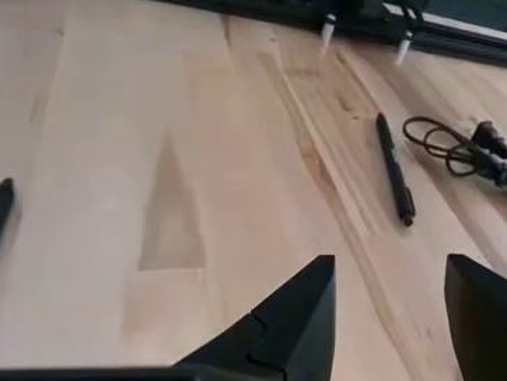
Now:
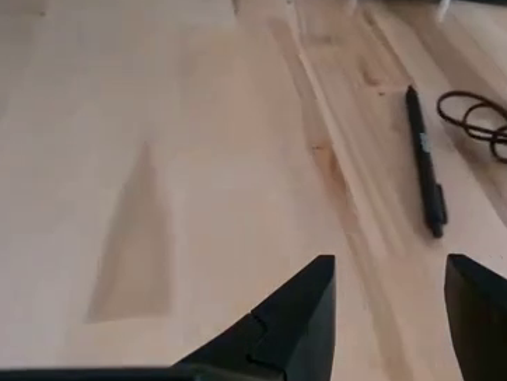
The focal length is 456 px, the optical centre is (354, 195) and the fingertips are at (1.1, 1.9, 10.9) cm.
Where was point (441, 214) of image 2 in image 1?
[410, 208]
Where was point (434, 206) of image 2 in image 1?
[405, 202]
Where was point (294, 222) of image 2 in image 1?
[294, 208]
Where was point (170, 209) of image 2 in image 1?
[193, 192]
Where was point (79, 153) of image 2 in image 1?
[113, 145]
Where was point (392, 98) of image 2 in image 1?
[365, 122]
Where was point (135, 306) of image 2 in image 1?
[175, 262]
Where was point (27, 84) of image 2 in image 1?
[60, 89]
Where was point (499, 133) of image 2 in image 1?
[452, 152]
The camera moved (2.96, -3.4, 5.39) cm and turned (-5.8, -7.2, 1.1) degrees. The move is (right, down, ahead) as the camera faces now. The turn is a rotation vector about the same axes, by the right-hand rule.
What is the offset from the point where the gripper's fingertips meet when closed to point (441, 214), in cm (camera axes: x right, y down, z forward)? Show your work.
Same point in image 1: (410, 208)
Lens distortion: small
With the camera's turn undone = (410, 208) rotated by (5.8, 7.2, -1.1) degrees = (469, 160)
Parallax in y = 160 - 214 = -54 px
Pixels from centre = 160 - 195 = -35 px
Depth = (focal length * move down - pixels from centre * move ahead) / parallax = (456 * (-3.4) - (-35) * 5.39) / (-54) = (-1550.4 - (-188.65)) / (-54) = -1361.75 / (-54) = 25.2 cm
Right of the camera = (x - centre x) * depth / focal length = (441 - 354) * 25.2 / 456 = 4.8 cm
Down from the camera = (y - centre y) * depth / focal length = (214 - 195) * 25.2 / 456 = 1.1 cm
From the fingertips = (right, down, depth) - fingertips = (4.8, 1.1, 25.2) - (1.1, 1.9, 10.9) = (3.7, -0.8, 14.3) cm
Between the fingers? no
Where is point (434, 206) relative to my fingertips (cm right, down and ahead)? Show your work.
Same point in image 1: (405, 202)
Lens distortion: small
With the camera's turn undone = (405, 202) rotated by (5.8, 7.2, -1.1) degrees = (464, 154)
Parallax in y = 154 - 206 = -52 px
Pixels from centre = 154 - 195 = -41 px
Depth = (focal length * move down - pixels from centre * move ahead) / parallax = (456 * (-3.4) - (-41) * 5.39) / (-52) = (-1550.4 - (-220.99)) / (-52) = -1329.41 / (-52) = 25.6 cm
Right of the camera = (x - centre x) * depth / focal length = (434 - 354) * 25.6 / 456 = 4.5 cm
Down from the camera = (y - centre y) * depth / focal length = (206 - 195) * 25.6 / 456 = 0.6 cm
From the fingertips = (right, down, depth) - fingertips = (4.5, 0.6, 25.6) - (1.1, 1.9, 10.9) = (3.4, -1.3, 14.7) cm
Between the fingers? no
